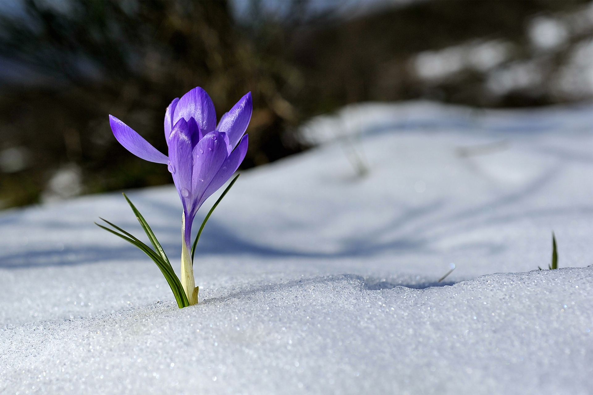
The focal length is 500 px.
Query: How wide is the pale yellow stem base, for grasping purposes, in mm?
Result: Approx. 5mm.
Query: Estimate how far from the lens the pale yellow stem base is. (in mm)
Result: Approx. 225mm.
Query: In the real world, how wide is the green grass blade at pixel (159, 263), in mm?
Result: Approx. 3mm.
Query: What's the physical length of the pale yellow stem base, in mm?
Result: Approx. 41mm.
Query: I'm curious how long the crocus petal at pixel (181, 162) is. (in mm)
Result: Approx. 42mm.
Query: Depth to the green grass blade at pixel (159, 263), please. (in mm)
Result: Approx. 222mm.
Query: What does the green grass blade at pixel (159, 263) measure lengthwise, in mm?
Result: Approx. 55mm.
